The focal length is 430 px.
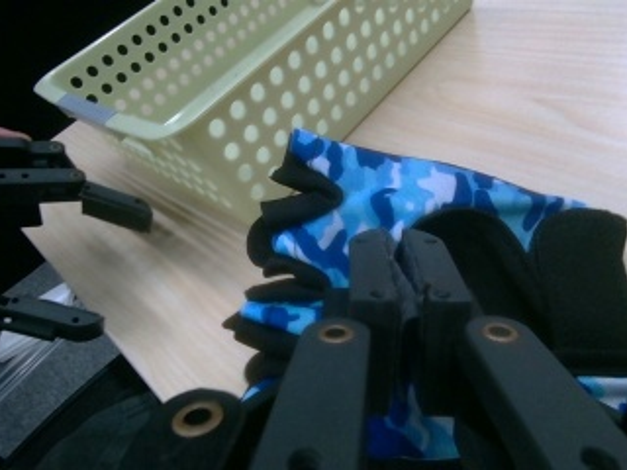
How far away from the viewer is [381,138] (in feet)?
0.91

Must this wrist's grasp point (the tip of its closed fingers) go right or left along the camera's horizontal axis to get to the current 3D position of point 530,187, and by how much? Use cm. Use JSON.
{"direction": "right", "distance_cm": 9.2}

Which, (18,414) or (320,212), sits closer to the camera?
(320,212)

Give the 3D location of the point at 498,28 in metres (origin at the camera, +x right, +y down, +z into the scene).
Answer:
(0.141, -0.157, 0.311)

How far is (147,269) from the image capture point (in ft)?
0.92

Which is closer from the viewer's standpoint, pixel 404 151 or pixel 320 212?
pixel 320 212

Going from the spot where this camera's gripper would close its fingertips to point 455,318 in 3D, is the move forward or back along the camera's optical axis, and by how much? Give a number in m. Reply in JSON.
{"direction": "back", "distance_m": 0.039}

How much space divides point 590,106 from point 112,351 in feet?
4.02

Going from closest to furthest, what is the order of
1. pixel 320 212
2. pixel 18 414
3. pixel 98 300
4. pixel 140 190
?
1. pixel 320 212
2. pixel 98 300
3. pixel 140 190
4. pixel 18 414

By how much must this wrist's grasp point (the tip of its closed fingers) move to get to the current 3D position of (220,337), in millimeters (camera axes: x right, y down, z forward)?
(-66, 46, 113)

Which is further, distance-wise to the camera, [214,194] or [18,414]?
[18,414]

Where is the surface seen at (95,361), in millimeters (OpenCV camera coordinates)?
(-570, 332, 1169)

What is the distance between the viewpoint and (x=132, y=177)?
1.189 ft

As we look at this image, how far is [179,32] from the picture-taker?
386 millimetres

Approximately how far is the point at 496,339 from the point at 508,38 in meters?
0.30

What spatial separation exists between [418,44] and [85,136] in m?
0.34

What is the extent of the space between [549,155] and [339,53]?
0.443ft

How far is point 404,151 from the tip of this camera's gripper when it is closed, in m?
0.17

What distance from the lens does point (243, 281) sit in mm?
243

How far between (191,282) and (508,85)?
235 mm

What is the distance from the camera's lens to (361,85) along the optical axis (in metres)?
0.28

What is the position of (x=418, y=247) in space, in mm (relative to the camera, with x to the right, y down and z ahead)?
(23, 3, 92)

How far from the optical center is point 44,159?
256 millimetres

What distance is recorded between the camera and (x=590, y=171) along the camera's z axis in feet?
0.66

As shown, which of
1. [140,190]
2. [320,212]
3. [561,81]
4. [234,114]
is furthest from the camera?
[140,190]

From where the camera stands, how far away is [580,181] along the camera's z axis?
201mm

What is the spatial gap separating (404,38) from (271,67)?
0.397 feet
